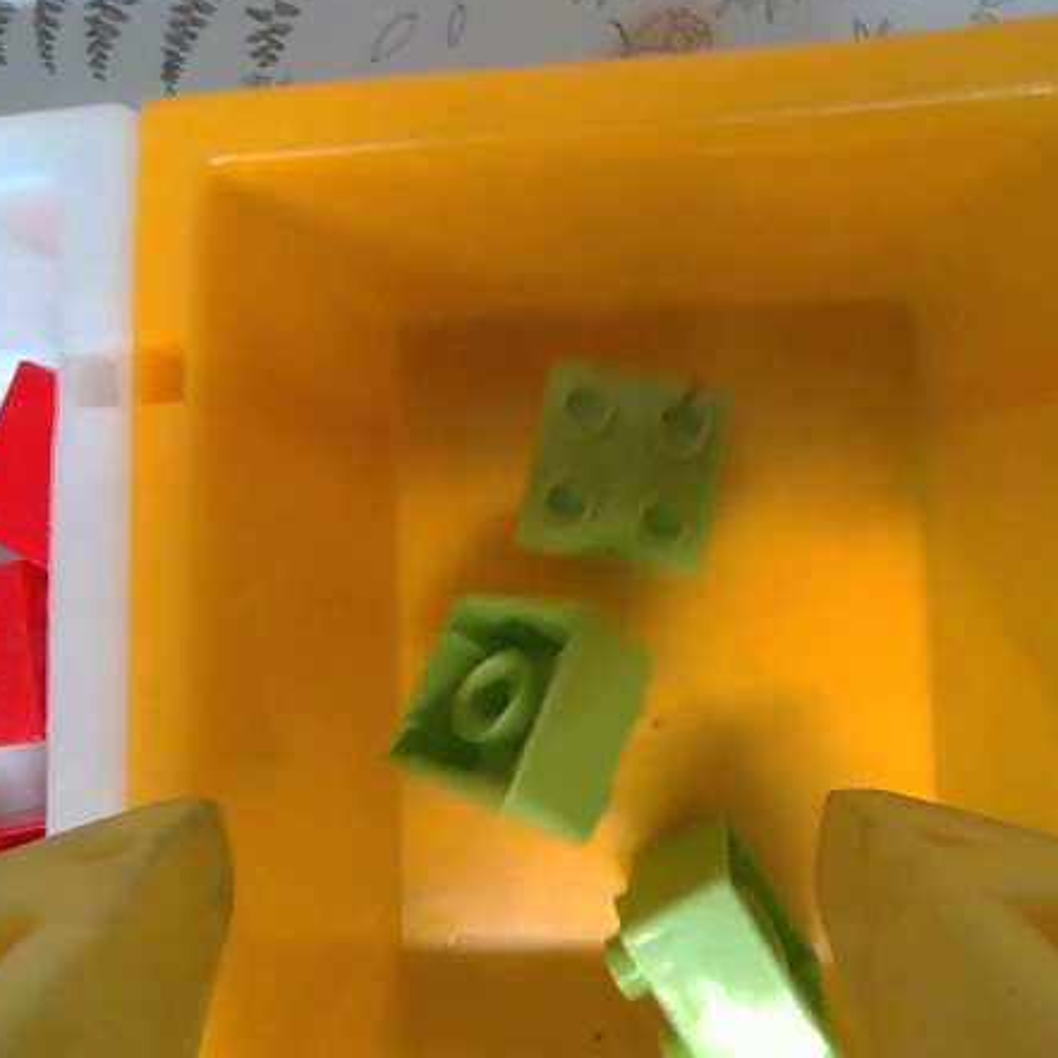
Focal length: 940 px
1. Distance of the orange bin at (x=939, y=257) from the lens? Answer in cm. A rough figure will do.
14 cm
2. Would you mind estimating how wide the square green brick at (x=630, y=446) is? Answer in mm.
31 mm
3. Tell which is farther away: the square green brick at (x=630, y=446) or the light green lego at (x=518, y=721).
The square green brick
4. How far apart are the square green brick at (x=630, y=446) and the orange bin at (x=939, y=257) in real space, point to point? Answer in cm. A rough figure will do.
6 cm
